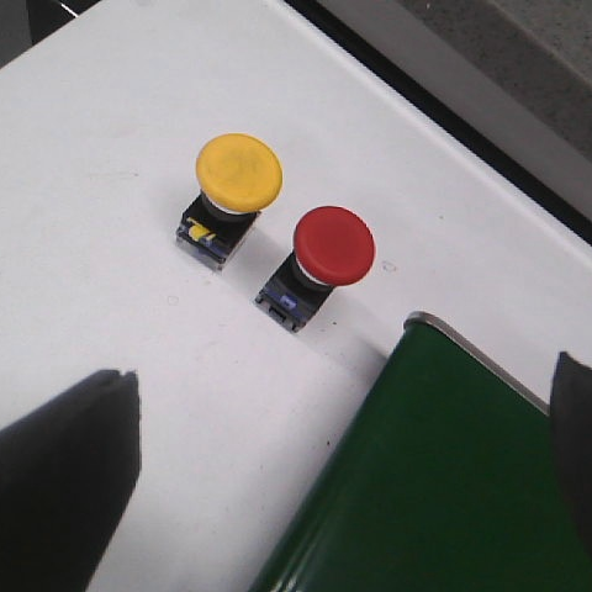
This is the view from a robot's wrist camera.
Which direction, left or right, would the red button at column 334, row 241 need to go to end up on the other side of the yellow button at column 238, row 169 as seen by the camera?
left
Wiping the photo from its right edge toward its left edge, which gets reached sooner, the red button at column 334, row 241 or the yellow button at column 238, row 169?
the red button
